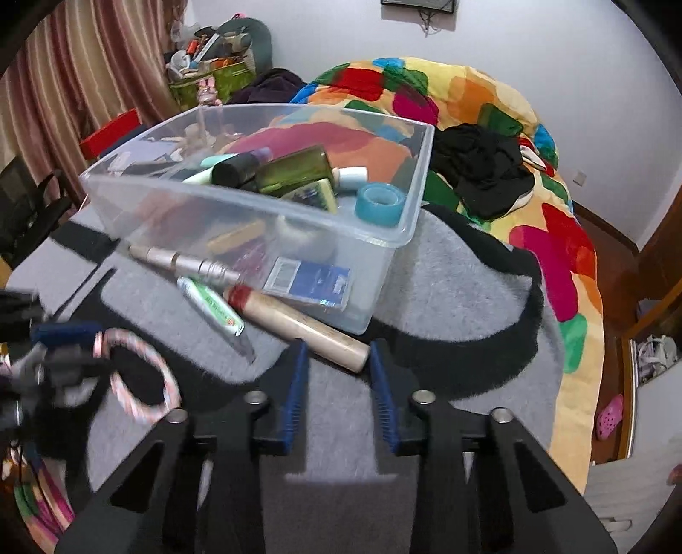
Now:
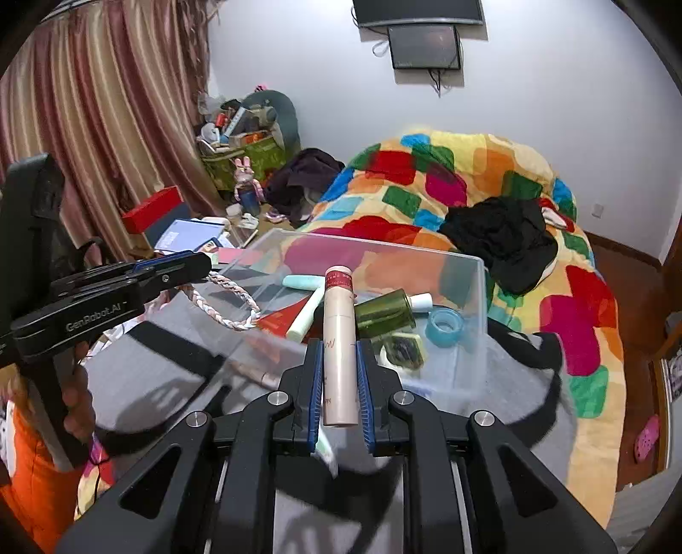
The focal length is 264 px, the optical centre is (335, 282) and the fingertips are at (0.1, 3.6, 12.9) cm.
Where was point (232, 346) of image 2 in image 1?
[130, 228]
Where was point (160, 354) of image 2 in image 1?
[68, 248]
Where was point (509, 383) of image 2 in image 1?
[469, 284]
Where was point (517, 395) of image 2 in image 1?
[481, 305]
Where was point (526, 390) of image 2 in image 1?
[495, 302]
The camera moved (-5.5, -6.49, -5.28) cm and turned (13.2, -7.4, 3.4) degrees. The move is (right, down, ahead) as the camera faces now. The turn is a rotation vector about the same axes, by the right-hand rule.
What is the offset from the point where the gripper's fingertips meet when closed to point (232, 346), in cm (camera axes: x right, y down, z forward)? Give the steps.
In image 1: (130, 228)
Lens distortion: too large to triangulate
Depth ≈ 23.5 cm
Right of the camera ≈ -9.9 cm
Down from the camera ≈ 6.1 cm
From the fingertips = (right, down, depth) − fingertips = (-9.9, 6.1, 23.5) − (0.1, 3.6, 12.9) = (-10.0, 2.5, 10.6) cm
Would closing now pinch that exact spot? no
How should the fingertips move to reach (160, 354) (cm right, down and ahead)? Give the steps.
In image 1: (68, 248)
Lens distortion: too large to triangulate
Depth ≈ 26.8 cm
Right of the camera ≈ -21.9 cm
Down from the camera ≈ 9.0 cm
From the fingertips = (right, down, depth) − fingertips = (-21.9, 9.0, 26.8) − (0.1, 3.6, 12.9) = (-22.0, 5.4, 13.9) cm
Would closing now pinch that exact spot? no
